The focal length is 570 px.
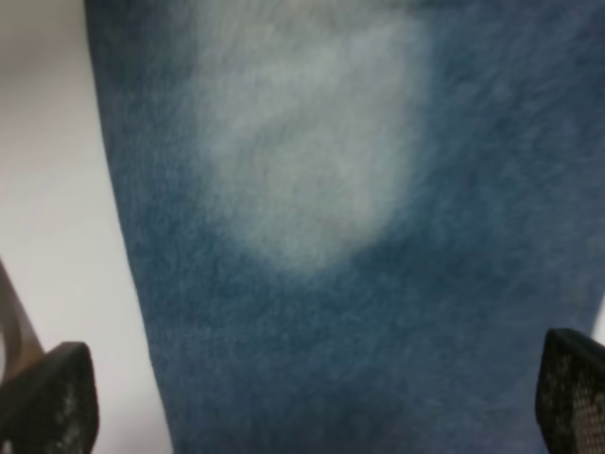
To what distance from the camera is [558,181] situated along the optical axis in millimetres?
253

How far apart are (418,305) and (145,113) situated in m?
0.14

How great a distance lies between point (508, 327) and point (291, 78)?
14.9 centimetres

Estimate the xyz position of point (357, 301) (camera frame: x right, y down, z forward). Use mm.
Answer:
(23, 32, 253)

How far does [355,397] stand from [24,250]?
6.06 inches

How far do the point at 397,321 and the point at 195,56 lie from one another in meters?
0.14

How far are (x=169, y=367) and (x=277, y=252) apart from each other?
6.8 cm

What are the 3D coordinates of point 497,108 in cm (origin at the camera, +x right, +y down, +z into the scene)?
(8.1, -5.0, 24.2)

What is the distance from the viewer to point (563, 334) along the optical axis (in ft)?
0.35

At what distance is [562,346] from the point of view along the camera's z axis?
107 millimetres

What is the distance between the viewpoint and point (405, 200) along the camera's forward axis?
0.810 ft

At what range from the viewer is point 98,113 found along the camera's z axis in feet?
0.73

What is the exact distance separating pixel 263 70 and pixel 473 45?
0.09 metres

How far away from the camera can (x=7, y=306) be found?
0.771 ft

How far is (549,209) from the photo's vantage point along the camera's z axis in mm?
256

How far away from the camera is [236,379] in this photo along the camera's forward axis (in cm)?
25.3

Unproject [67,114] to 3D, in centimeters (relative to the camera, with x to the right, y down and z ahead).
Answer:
(-9.0, -4.3, 22.1)

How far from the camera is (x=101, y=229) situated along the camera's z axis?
0.23 meters
